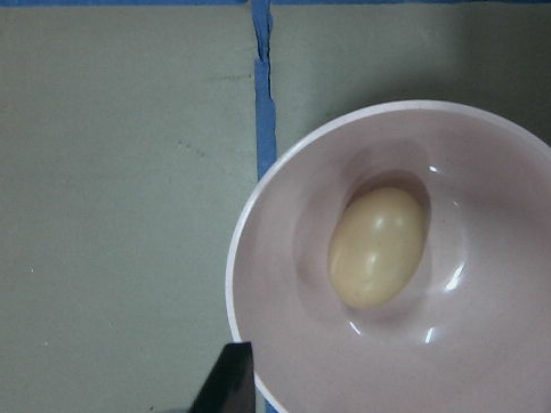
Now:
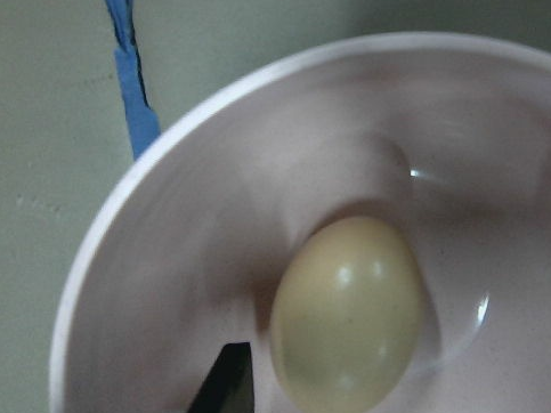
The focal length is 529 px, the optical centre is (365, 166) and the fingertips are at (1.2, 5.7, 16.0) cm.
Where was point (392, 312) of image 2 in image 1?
[404, 247]
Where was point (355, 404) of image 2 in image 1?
[374, 301]
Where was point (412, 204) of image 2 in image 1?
[428, 187]
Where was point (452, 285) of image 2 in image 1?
[446, 243]
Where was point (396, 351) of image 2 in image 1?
[402, 271]
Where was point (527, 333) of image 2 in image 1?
[488, 282]
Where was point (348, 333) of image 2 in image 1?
[375, 253]
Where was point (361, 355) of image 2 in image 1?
[380, 267]
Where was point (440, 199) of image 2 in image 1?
[446, 187]
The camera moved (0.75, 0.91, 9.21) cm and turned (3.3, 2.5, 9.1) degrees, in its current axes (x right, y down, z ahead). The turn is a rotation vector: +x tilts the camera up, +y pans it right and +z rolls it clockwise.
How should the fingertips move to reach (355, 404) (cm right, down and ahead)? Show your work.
Match in image 1: (374, 301)
Lens distortion: small
Without the rotation = (374, 301) rotated by (-3.3, -2.5, -9.1) degrees = (375, 332)
Parallax in y = 332 - 404 = -72 px
Pixels from centre = 332 - 166 = 166 px
Depth = (focal length × move down - pixels from centre × move ahead) / parallax = (529 × 0.91 - 166 × 9.21) / (-72) = (481.39 - 1528.86) / (-72) = -1047.47 / (-72) = 14.5 cm
Right of the camera = (x - centre x) × depth / focal length = (355 - 365) × 14.5 / 529 = -0.3 cm
Down from the camera = (y - centre y) × depth / focal length = (404 - 166) × 14.5 / 529 = 6.5 cm
From the fingertips = (right, down, depth) - fingertips = (-0.3, 6.5, 14.5) - (1.2, 5.7, 16.0) = (-1.5, 0.8, -1.5) cm
Between the fingers? yes
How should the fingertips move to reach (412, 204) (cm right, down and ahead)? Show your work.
Match in image 1: (428, 187)
Lens distortion: small
Without the rotation = (428, 187) rotated by (-3.3, -2.5, -9.1) degrees = (410, 209)
Parallax in y = 209 - 204 = 5 px, too small to triangulate
Depth by eye ≈ 16.8 cm
Right of the camera = (x - centre x) × depth / focal length = (412 - 365) × 16.8 / 529 = 1.5 cm
Down from the camera = (y - centre y) × depth / focal length = (204 - 166) × 16.8 / 529 = 1.2 cm
From the fingertips = (right, down, depth) - fingertips = (1.5, 1.2, 16.8) - (1.2, 5.7, 16.0) = (0.3, -4.5, 0.8) cm
Between the fingers? no
